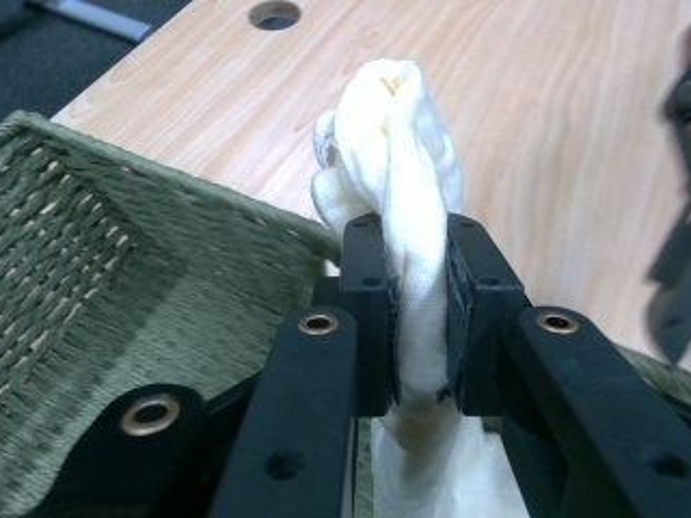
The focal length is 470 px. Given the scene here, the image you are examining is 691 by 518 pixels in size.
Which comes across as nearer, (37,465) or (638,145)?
(37,465)

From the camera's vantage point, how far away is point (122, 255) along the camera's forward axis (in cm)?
30.1

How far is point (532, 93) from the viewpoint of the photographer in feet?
1.239

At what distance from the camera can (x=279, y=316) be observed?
28.3 centimetres

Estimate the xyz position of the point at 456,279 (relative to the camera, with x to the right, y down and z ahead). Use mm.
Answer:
(22, 4, 90)

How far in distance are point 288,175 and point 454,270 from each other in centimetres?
26.8

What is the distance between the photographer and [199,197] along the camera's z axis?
0.191m

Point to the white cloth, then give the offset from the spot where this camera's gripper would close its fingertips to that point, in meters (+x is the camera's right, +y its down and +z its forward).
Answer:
(400,162), offset (-0.005, -0.023, -0.007)

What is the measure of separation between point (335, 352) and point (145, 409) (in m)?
0.026

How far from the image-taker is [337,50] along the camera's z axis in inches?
16.39

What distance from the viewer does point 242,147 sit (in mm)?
361

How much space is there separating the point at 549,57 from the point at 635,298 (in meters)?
0.236

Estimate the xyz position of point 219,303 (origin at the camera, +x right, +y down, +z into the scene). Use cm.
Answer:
(-7.6, 2.7, 28.9)

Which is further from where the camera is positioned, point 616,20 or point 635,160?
point 616,20

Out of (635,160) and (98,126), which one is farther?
(98,126)

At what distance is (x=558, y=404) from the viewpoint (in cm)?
5.8

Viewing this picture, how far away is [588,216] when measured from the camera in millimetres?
312

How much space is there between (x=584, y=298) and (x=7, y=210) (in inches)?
12.29
